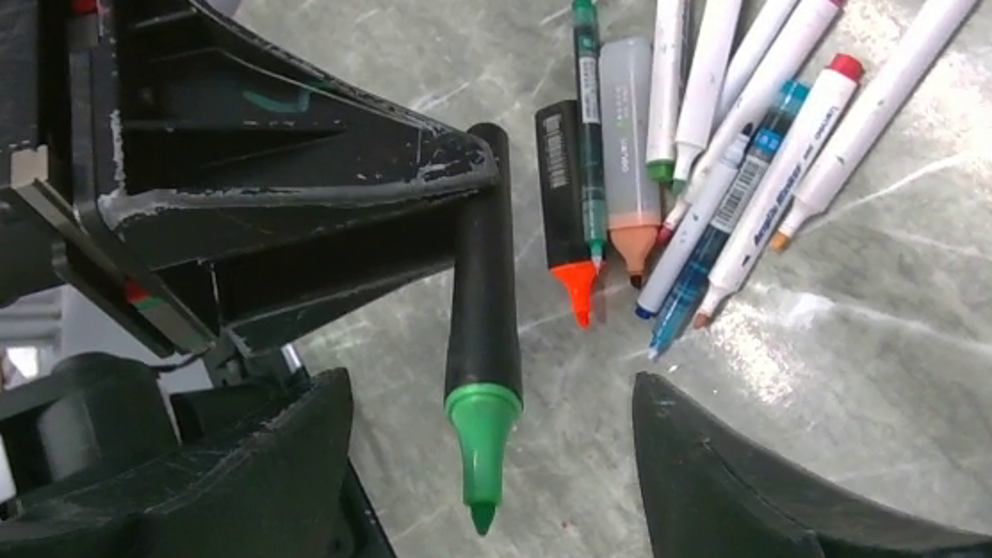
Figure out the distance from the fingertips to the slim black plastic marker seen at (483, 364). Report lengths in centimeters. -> Approximately 0.7 centimeters
